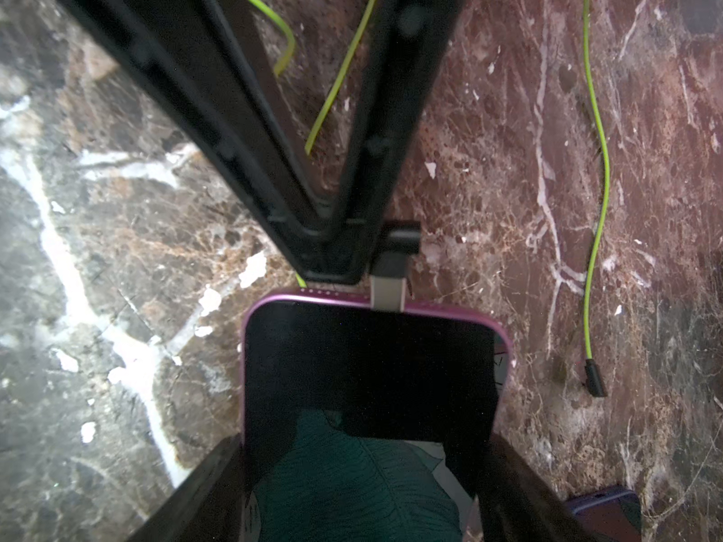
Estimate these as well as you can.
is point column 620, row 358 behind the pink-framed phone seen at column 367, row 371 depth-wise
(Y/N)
Y.

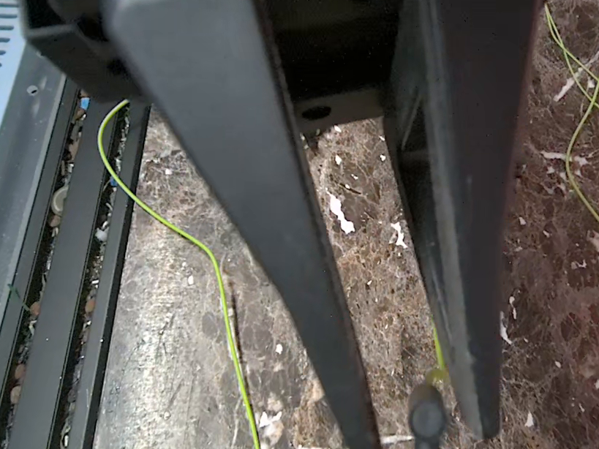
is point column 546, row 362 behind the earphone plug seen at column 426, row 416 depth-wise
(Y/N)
Y.

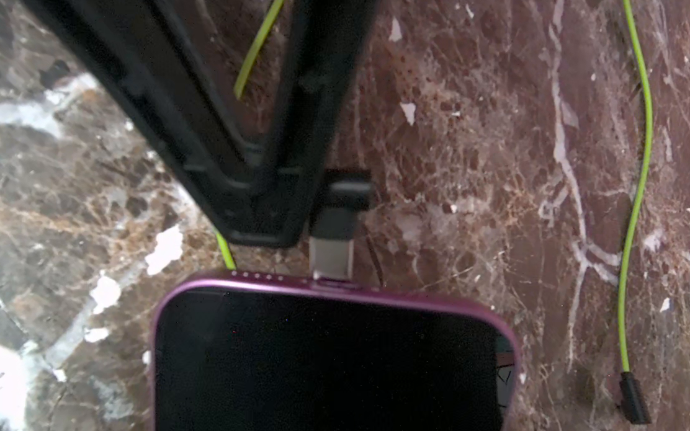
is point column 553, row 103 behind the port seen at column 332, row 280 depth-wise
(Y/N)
Y.

